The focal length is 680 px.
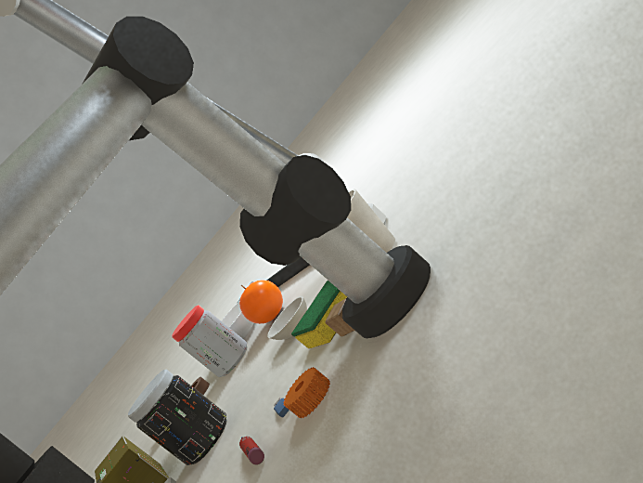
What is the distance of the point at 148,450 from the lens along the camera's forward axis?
1228mm

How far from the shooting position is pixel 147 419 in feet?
2.937

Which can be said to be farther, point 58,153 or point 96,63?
point 96,63

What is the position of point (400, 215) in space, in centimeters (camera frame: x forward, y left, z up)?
(98.4, -11.3, 3.8)

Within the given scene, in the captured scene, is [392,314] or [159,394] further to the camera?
[159,394]

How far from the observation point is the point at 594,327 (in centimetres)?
43.2

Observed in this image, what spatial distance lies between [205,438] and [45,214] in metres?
0.491

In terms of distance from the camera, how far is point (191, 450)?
90.7cm

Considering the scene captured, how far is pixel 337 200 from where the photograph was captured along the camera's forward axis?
2.288 feet

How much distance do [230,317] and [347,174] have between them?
0.480 meters

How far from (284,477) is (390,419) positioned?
0.151m

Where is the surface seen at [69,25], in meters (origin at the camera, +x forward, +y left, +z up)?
(0.946, 0.351, 0.300)

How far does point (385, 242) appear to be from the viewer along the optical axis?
89.8cm

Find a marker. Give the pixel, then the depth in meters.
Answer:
(251, 450), 0.729 meters

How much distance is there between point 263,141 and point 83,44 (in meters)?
0.283

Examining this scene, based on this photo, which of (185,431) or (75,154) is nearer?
(75,154)

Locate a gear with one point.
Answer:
(306,393)

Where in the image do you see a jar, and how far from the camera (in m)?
(210, 341), 1.126 m

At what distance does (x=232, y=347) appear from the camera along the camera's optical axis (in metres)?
1.139

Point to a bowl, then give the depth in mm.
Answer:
(286,317), 1027 mm

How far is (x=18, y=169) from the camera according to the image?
51.3 cm
